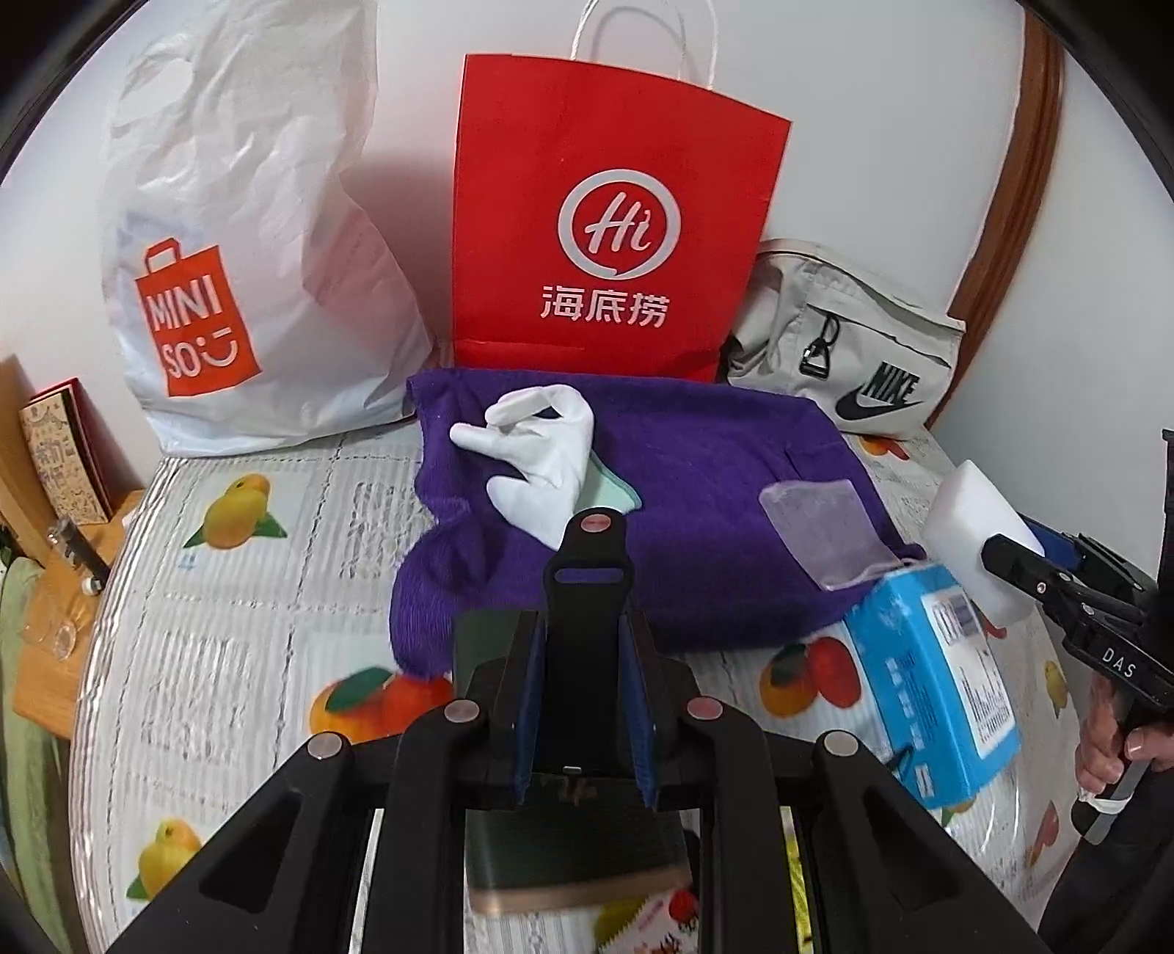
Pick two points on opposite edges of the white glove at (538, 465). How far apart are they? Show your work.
Actual span ≈ 7.6 cm
Edges: (489, 497), (593, 430)
Span in pixels = √((593 − 489)² + (497 − 430)²) = 124 px
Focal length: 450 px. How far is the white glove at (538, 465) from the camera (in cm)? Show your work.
Distance = focal length × actual span ÷ span in pixels = 450 × 7.6 ÷ 124 = 27.6 cm
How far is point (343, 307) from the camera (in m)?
0.22
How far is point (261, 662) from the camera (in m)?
0.19
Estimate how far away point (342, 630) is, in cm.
21.5
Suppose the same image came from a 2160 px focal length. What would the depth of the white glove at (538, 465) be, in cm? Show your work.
Distance = focal length × actual span ÷ span in pixels = 2160 × 7.6 ÷ 124 = 132.4 cm
